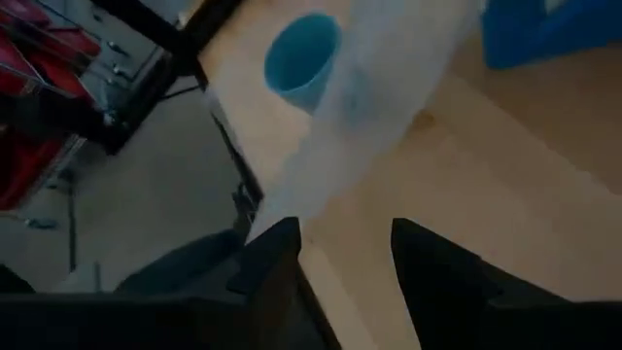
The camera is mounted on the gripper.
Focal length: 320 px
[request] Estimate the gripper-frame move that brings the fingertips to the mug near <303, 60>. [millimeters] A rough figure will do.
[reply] That's 20 millimeters to the left, 53 millimeters up and 271 millimeters forward.
